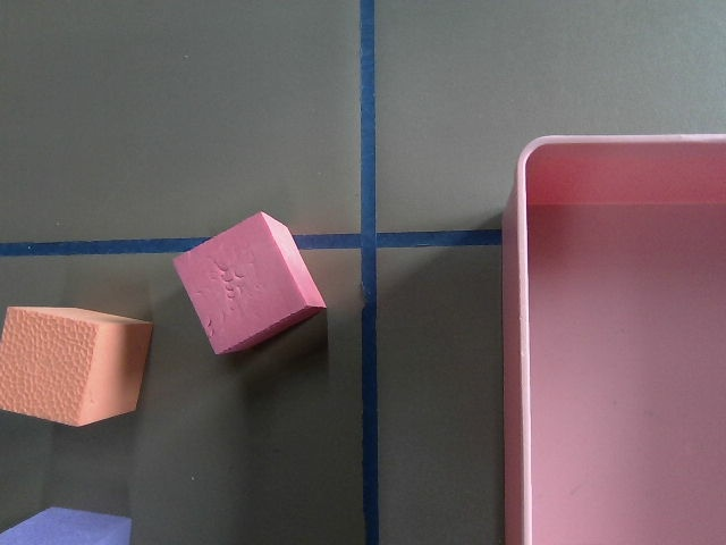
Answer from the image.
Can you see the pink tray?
yes
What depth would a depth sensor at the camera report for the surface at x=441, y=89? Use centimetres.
Depth: 35.7 cm.
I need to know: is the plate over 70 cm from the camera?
This image doesn't seem to have a plate in it.
